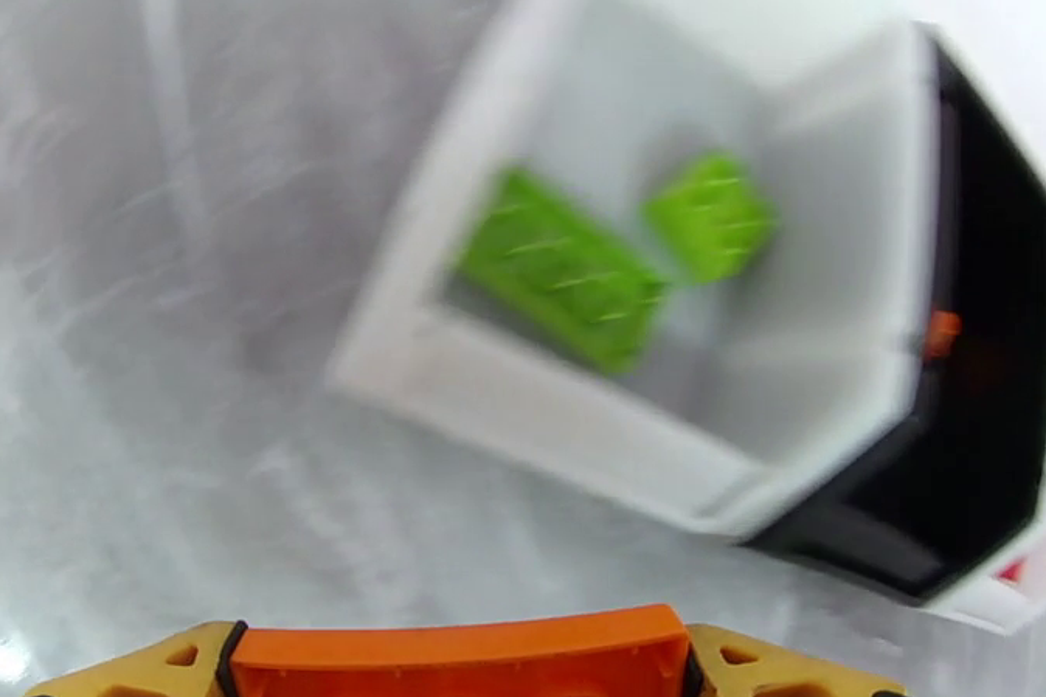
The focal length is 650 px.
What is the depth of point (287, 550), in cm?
16.4
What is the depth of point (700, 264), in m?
0.190
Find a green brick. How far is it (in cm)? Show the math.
Location: (559, 269)
Endpoints: (531, 318), (598, 225)
Span in pixels = √((598 − 531)² + (318 − 225)²) = 115 px
Actual span ≈ 3.3 cm
Distance = focal length × actual span ÷ span in pixels = 650 × 3.3 ÷ 115 = 18.7 cm
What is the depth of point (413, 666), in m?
0.068
